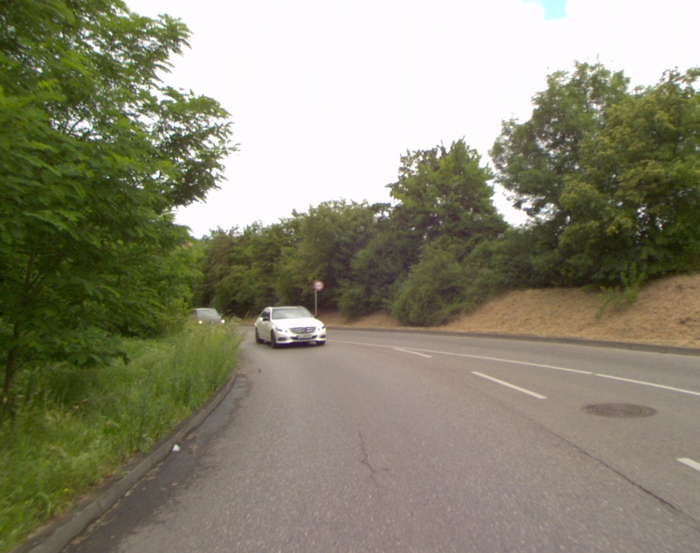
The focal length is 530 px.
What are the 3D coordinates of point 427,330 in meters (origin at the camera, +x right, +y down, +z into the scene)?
(3.34, 2.28, 21.90)

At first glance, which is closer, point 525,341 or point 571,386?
point 571,386

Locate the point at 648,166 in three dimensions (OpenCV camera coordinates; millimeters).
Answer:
(9822, -3577, 16889)

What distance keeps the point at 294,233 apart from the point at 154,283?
3474cm

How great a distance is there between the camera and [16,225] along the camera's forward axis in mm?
4526

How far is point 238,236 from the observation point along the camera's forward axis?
72.2m

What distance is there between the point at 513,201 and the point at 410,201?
6.67 meters

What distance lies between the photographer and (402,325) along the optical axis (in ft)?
87.8

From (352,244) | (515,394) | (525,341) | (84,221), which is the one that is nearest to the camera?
(84,221)

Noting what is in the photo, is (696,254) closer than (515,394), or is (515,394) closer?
(515,394)

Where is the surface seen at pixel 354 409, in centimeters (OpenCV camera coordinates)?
(10, 202, 792)

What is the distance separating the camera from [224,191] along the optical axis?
751 centimetres

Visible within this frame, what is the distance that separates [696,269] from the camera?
16410 millimetres

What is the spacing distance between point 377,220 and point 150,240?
35.0 metres

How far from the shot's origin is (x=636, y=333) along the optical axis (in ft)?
47.4

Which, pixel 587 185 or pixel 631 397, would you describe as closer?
pixel 631 397

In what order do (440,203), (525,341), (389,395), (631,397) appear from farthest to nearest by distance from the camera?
(440,203)
(525,341)
(389,395)
(631,397)

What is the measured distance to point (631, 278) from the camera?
16.2 metres

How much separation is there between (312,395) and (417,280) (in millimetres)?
16056

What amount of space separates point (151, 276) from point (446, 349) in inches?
324

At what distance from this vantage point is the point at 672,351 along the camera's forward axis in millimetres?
11410

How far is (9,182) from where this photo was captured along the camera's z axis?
4016mm

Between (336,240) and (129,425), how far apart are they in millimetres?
28734
